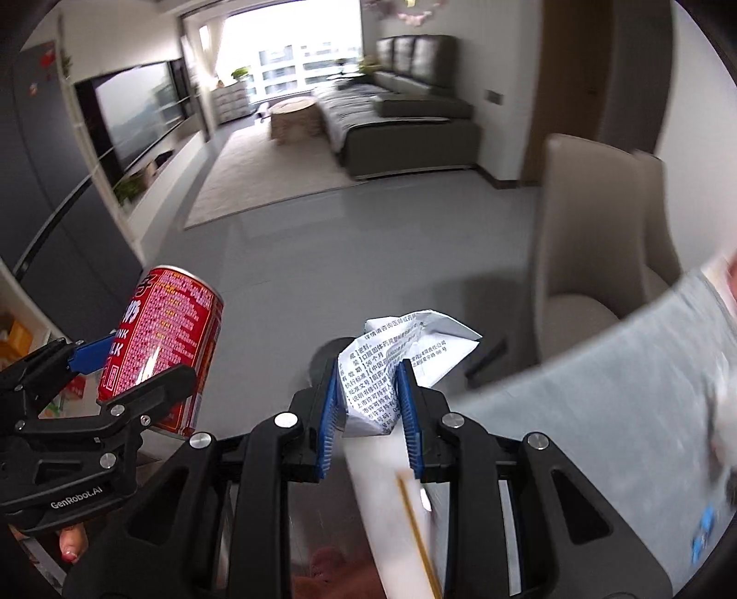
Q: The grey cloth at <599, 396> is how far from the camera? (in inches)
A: 8.2 in
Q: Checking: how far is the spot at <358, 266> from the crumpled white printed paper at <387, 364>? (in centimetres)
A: 128.0 cm
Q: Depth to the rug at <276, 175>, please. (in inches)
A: 83.7 in
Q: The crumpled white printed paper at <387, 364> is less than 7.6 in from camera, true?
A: yes
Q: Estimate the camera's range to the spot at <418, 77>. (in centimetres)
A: 204.8 cm
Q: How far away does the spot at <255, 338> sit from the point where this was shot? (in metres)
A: 1.140 m
